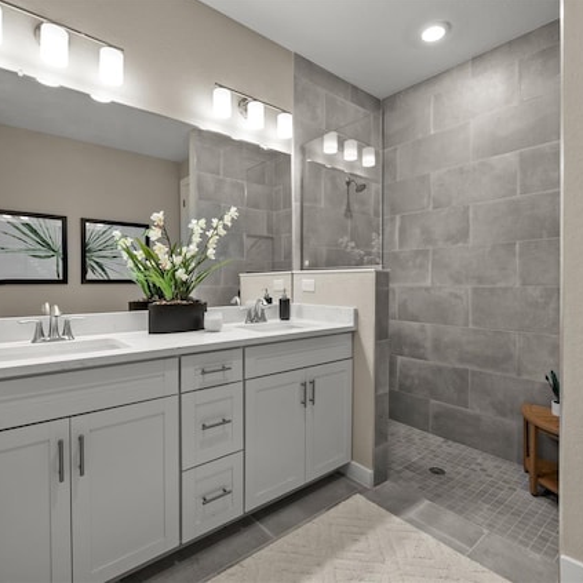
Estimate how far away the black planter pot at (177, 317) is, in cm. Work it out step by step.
Endpoints: (148, 318), (204, 316)
Actual span ≈ 29.3 cm
Apparent span = √((204 − 148)² + (318 − 316)²) = 56 px
Focal length ≈ 380 px
Distance from the camera = focal length × actual span / apparent span = 380 × 29.3 / 56 = 198.8 cm
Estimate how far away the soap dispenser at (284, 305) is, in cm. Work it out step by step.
Endpoints: (284, 289), (284, 320)
Actual span ≈ 20.2 cm
Apparent span = 320 − 289 = 31 px
Distance from the camera = focal length × actual span / apparent span = 380 × 20.2 / 31 = 247.6 cm
